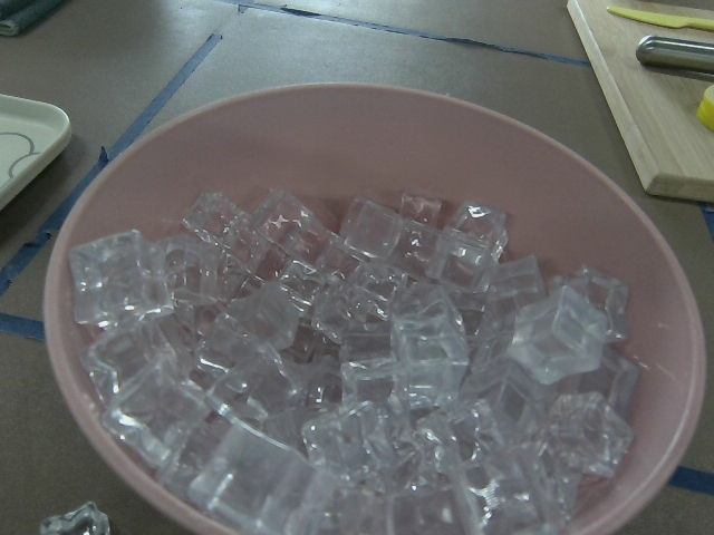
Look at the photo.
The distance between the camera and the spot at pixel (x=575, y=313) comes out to 17.6 cm.
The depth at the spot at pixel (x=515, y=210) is 23.0 cm.
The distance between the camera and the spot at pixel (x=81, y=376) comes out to 13.6 cm.
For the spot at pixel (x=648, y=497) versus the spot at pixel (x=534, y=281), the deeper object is the spot at pixel (x=534, y=281).
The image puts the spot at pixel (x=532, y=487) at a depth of 14.0 cm.
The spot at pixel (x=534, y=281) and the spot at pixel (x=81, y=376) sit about 15.8 cm from each other.
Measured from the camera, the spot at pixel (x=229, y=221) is 22.0 cm away.
